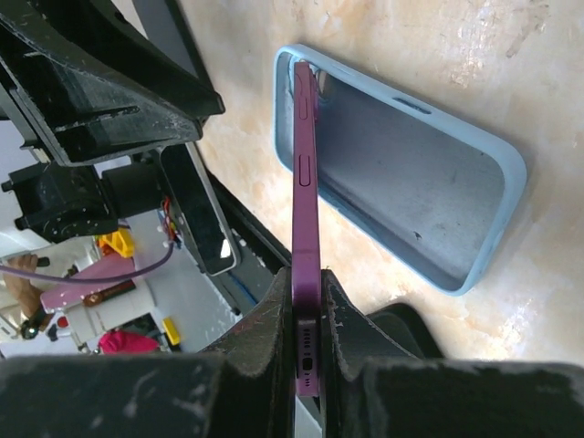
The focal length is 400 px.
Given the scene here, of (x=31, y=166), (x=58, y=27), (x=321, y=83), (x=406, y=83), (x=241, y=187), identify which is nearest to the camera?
(x=406, y=83)

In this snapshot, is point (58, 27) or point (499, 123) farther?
point (58, 27)

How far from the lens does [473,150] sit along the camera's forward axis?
153 mm

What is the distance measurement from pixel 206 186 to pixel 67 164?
0.157 metres

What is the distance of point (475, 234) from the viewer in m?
0.164

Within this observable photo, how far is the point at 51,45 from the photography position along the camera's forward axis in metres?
0.208

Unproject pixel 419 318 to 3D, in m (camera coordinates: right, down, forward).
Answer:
(0.070, 0.054, 0.210)

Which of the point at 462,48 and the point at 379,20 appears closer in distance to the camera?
the point at 462,48

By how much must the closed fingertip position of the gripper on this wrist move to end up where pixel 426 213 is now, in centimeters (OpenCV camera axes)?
(5.7, -2.4, 3.4)

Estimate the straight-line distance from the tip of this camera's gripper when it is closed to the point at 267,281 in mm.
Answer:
217

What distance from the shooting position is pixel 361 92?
0.615ft

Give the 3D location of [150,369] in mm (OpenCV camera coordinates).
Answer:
(-12, 13, 34)

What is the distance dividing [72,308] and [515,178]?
85.7 cm

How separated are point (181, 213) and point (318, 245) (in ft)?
1.219

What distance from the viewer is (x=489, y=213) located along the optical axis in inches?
6.10

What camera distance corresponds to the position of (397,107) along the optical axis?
0.533 ft

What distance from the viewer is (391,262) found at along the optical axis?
0.215 m

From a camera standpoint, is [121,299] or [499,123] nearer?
[499,123]

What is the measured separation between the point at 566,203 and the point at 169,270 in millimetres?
621

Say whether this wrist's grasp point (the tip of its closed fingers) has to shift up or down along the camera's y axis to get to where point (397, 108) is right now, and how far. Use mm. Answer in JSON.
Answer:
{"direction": "up", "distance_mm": 68}

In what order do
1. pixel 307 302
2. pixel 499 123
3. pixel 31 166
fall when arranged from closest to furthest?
pixel 307 302 < pixel 499 123 < pixel 31 166

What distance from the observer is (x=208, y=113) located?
25.6 cm

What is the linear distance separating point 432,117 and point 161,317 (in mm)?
846

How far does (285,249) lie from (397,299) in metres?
0.123

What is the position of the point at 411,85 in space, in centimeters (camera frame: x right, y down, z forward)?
(5.2, -5.8, 16.8)

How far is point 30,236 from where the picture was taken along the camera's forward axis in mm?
428

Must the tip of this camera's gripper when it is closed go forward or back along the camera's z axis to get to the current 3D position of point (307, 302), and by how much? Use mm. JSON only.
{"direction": "back", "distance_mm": 40}
